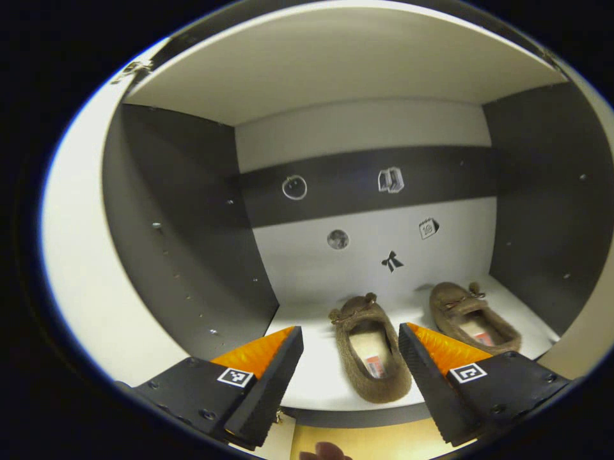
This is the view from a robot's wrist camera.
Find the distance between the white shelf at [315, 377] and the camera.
Looks like 8.5 inches.
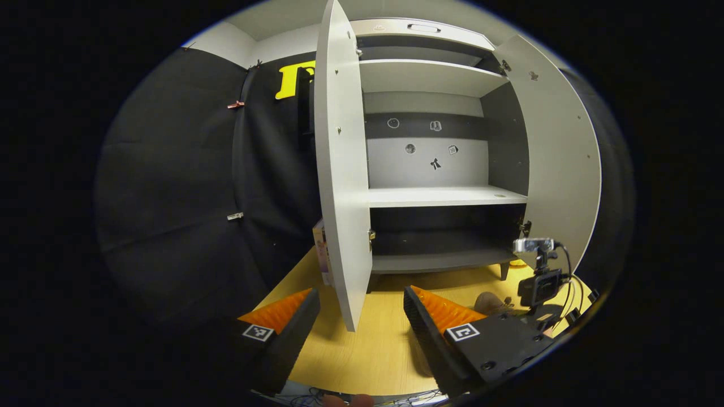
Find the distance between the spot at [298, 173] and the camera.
Looks like 35.7 inches.
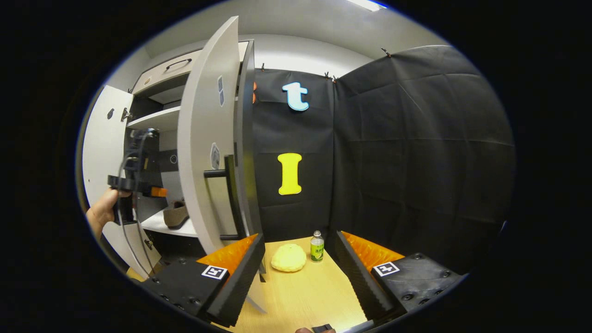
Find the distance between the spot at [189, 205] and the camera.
Looks like 4.8 inches.
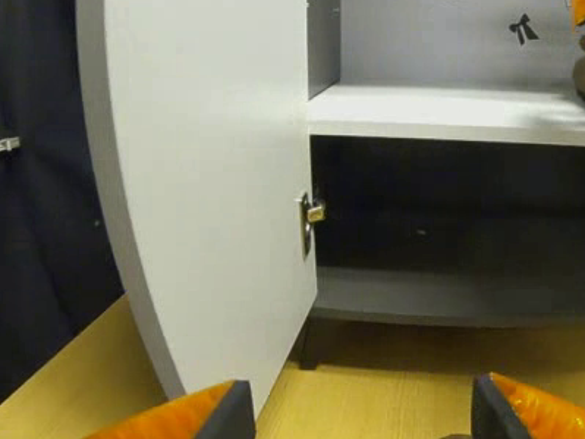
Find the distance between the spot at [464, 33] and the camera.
Looks like 21.6 inches.
